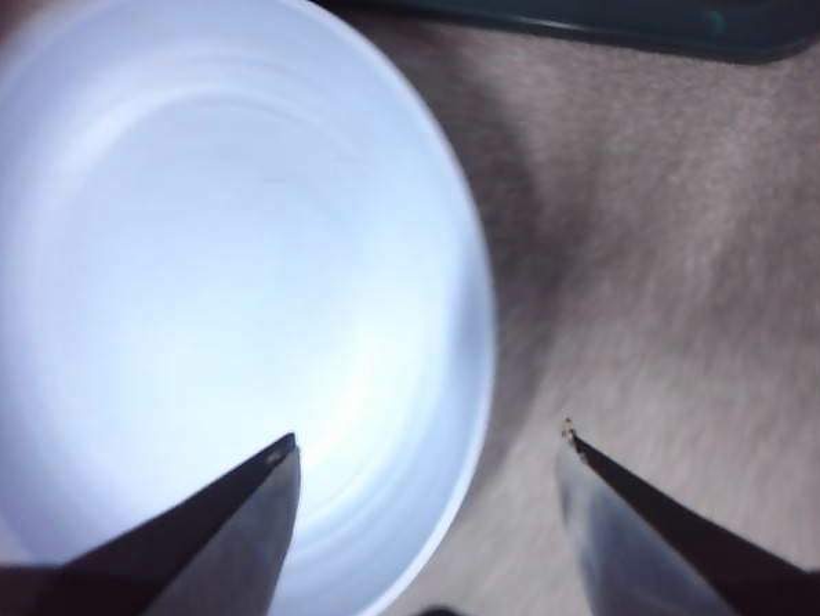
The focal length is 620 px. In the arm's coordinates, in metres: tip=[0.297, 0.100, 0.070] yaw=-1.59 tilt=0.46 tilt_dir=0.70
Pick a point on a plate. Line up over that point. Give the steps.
Plate: pixel (232, 249)
Where the gripper would land: (480, 439)
Gap right in the image ≈ -0.086 m
Gap up in the image ≈ 0.051 m
Image right, in the arm's axes = (cos(yaw), sin(yaw)) = (cos(-1.59), sin(-1.59)) = (-0.019, -1.000)
Image up, in the arm's axes = (-sin(yaw), cos(yaw)) = (1.000, -0.019)
Move = gap right × image right + gap up × image up = -0.086 × (-0.019, -1.000) + 0.051 × (1.000, -0.019) = (0.053, 0.085) m
New position = tip + move = (0.297, 0.100) + (0.053, 0.085) = (0.350, 0.185) m
Length of the move = √(0.053² + 0.085²) = 0.100 m
Lined up before the move (within 0.02 m)? 0.100 ≥ 0.02, so no
